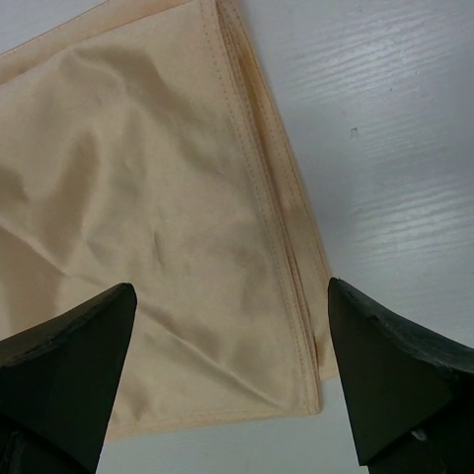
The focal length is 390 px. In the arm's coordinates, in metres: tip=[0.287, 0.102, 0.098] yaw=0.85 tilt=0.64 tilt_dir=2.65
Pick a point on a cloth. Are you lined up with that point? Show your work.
Cloth: at (114, 152)
Where the gripper would land if it went straight down: (255, 242)
Offset right in the image: about -0.079 m
Offset up in the image: about 0.049 m
Image right, in the arm's axes = (cos(yaw), sin(yaw)) = (cos(0.85), sin(0.85)) = (0.660, 0.751)
Image up, in the arm's axes = (-sin(yaw), cos(yaw)) = (-0.751, 0.660)
Move = offset right * image right + offset up * image up = -0.079 * (0.660, 0.751) + 0.049 * (-0.751, 0.660) = (-0.089, -0.027) m
New position = tip + move = (0.287, 0.102) + (-0.089, -0.027) = (0.198, 0.075) m
Distance to move = sqrt((-0.089)^2 + (-0.027)^2) = 0.093 m
Lined up (within 0.02 m)? 0.093 >= 0.02, so no
